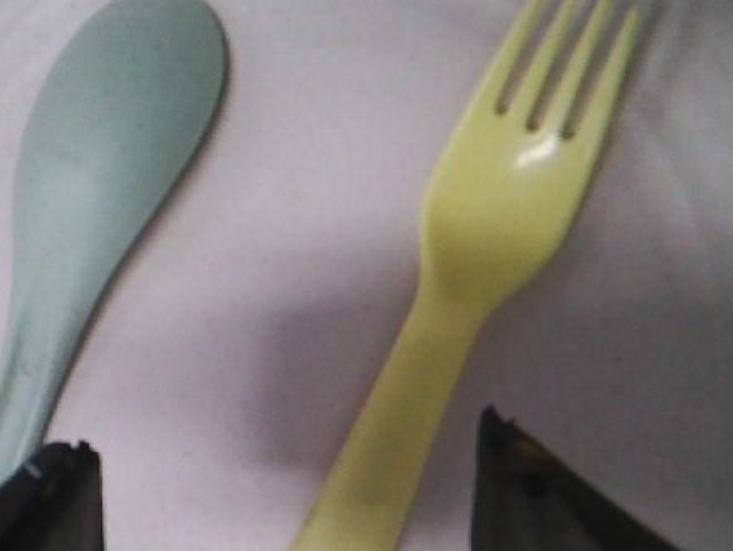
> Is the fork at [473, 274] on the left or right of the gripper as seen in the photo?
Right.
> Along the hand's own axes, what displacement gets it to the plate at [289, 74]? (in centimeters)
0.1 cm right, 5.0 cm up, 7.0 cm forward.
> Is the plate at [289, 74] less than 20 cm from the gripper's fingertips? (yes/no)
Yes.
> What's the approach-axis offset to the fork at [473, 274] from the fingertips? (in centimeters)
Around 4.5 cm.
